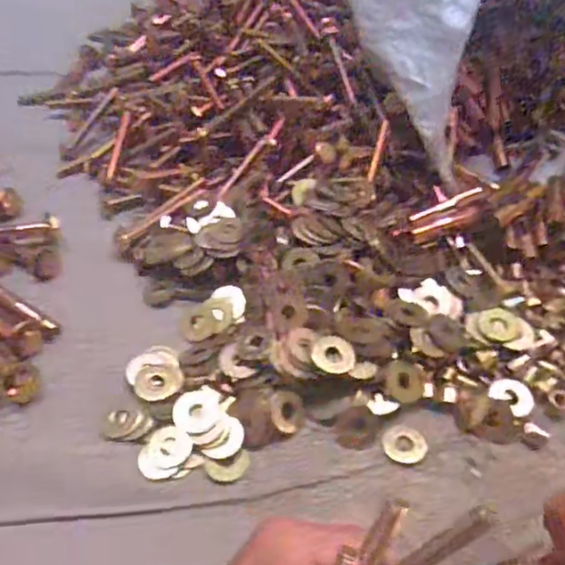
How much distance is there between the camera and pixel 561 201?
1.188 feet

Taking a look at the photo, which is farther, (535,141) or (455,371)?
(535,141)

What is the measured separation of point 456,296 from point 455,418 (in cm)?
6.8

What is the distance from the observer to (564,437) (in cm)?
29.0

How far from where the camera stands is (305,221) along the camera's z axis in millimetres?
328

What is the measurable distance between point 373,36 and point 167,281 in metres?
0.200

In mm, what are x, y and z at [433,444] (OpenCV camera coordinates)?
(72, 77, 286)

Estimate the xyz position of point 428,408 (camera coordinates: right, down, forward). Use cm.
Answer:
(7.2, 6.2, 29.6)

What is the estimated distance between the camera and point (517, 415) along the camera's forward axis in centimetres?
28.8

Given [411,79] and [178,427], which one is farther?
[411,79]

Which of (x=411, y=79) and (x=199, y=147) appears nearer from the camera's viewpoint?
(x=411, y=79)

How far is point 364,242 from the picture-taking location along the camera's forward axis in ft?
1.078

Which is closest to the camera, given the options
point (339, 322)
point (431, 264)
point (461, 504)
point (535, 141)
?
point (461, 504)

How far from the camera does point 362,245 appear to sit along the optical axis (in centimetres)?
32.8

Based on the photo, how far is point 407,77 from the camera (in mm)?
351

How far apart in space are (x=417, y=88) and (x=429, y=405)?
18.1cm

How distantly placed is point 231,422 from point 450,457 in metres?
0.105

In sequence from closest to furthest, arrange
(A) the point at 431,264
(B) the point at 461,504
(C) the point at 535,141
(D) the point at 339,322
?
(B) the point at 461,504
(D) the point at 339,322
(A) the point at 431,264
(C) the point at 535,141

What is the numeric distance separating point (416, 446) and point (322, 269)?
100 mm

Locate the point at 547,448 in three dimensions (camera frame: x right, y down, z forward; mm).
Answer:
(127, 79, 287)

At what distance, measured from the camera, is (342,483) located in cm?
27.9

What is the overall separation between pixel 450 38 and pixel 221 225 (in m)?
0.164

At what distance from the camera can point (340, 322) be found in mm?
304
